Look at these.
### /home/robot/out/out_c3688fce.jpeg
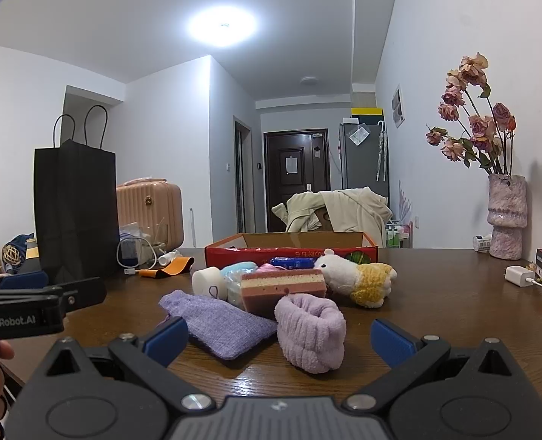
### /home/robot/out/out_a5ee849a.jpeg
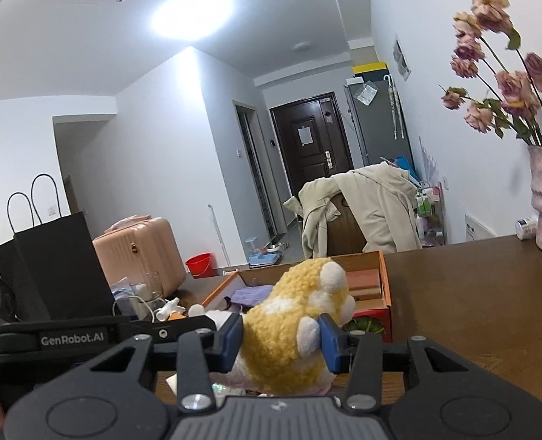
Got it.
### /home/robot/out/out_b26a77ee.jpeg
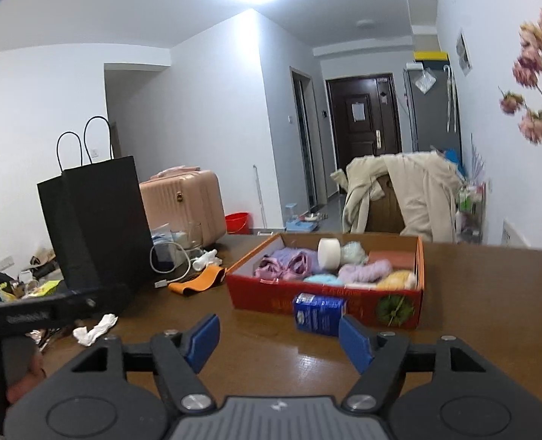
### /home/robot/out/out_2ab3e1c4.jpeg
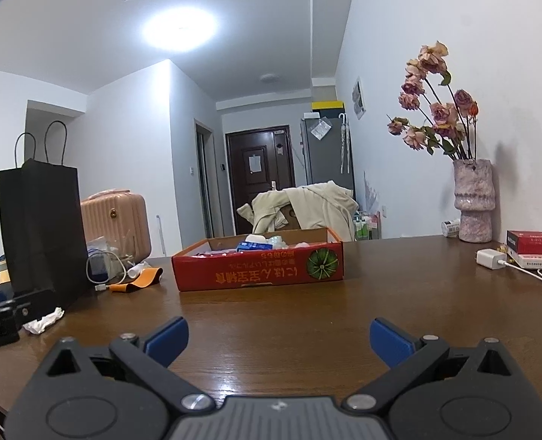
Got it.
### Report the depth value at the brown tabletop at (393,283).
0.44 meters

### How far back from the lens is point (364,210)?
2.75 meters

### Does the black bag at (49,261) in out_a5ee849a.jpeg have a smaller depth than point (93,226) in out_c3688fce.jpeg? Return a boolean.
True

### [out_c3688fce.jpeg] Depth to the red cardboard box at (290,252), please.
0.50 meters

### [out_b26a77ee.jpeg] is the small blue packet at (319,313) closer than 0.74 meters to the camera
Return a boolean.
True

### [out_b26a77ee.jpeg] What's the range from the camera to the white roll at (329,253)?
0.53 meters

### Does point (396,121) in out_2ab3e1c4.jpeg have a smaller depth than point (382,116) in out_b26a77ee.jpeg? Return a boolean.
True

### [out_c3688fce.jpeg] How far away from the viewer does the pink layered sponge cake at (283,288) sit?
0.32 meters

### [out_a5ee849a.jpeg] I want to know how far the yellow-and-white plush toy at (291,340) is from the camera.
0.12 meters

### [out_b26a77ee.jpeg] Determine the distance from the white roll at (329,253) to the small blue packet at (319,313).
0.18 meters

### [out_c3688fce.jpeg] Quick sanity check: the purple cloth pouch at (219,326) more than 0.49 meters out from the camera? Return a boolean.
False

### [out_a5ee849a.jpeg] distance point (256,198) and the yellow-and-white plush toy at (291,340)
3.64 meters

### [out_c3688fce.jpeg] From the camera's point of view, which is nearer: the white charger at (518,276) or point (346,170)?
The white charger at (518,276)

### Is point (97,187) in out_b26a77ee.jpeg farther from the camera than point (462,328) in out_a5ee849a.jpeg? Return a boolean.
True

